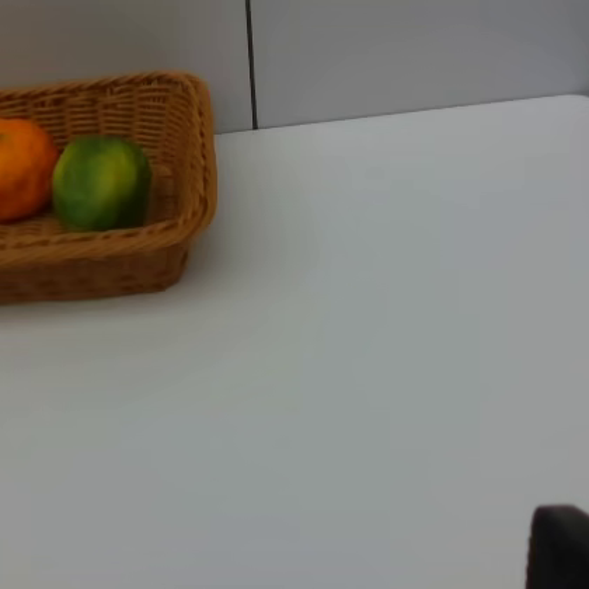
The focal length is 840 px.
Looking at the image, how far left or right of the fingertips is the green fruit? Use m. Reply in plain English. About 0.071 meters left.
What forward advance puts the fingertips level with the green fruit? Use m. Reply in plain English. About 0.441 meters.
